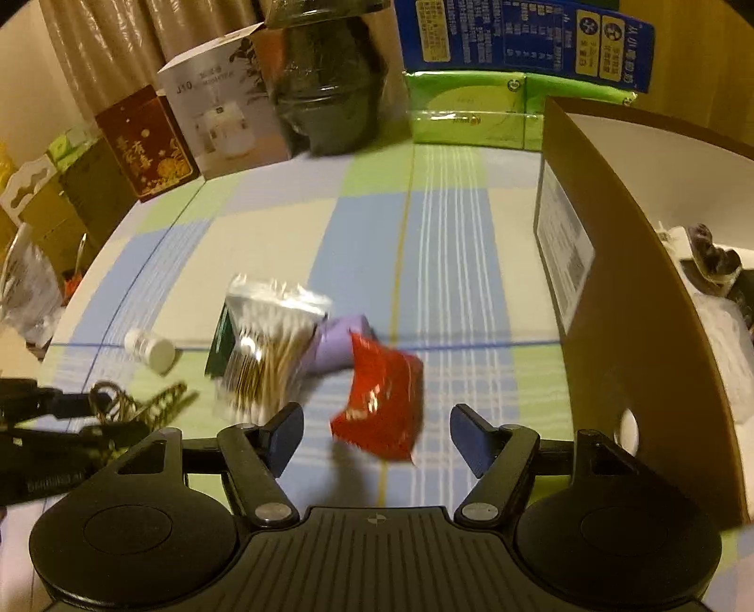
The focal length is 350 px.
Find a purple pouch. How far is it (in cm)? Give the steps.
Position in the image: (331, 349)
Opposite edges: (328, 319), (340, 369)
Size in pixels = sqrt((340 - 328)^2 + (369 - 319)^2) = 51 px
Physical size ≈ 3.1 cm
Distance = focal length * physical size / size in pixels = 350 * 3.1 / 51 = 21.3 cm
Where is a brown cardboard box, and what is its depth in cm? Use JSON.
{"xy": [621, 171], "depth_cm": 19.1}
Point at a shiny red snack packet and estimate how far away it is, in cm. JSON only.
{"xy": [381, 419], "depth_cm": 14.3}
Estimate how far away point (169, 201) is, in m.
0.398
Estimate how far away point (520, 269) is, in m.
0.234
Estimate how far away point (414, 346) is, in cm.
21.2
